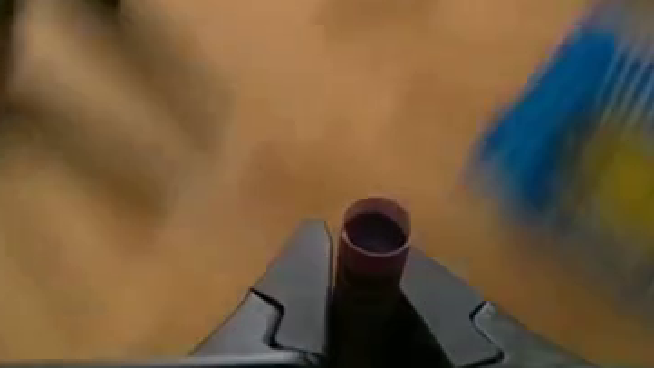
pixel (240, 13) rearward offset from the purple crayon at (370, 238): 359mm
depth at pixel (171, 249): 365mm
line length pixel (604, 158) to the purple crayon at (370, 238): 278mm
